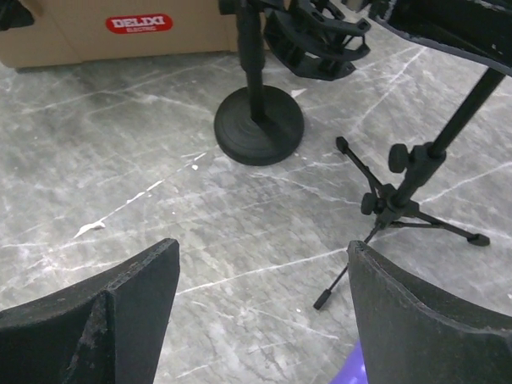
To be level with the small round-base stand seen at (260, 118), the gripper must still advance 27.1cm.
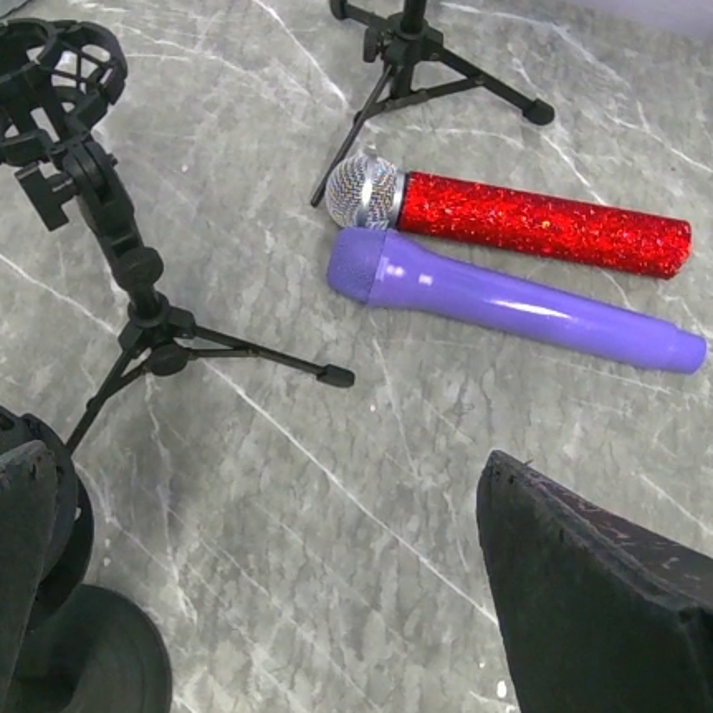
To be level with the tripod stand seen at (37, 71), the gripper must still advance 20.7cm.
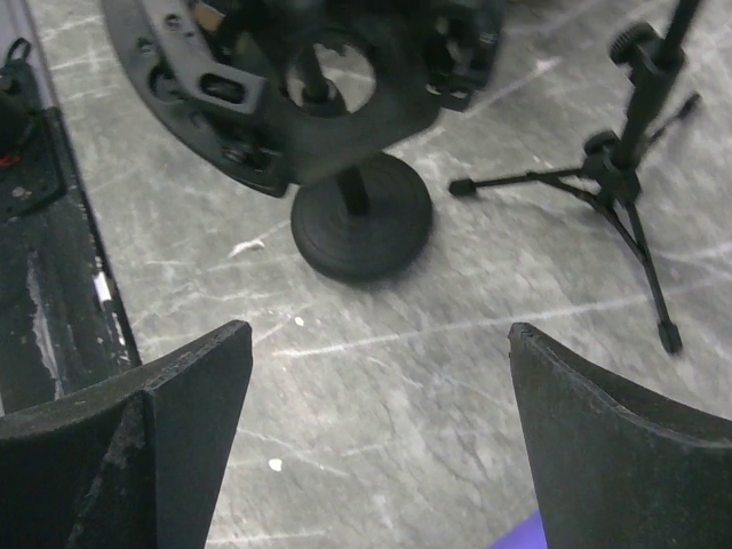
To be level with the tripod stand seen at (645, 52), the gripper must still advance 14.5cm.
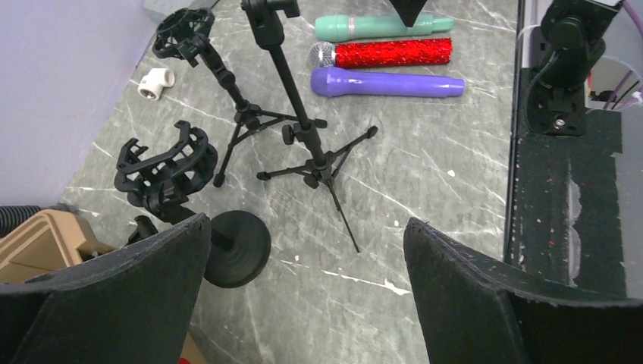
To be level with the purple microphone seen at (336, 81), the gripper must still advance 36.8cm.
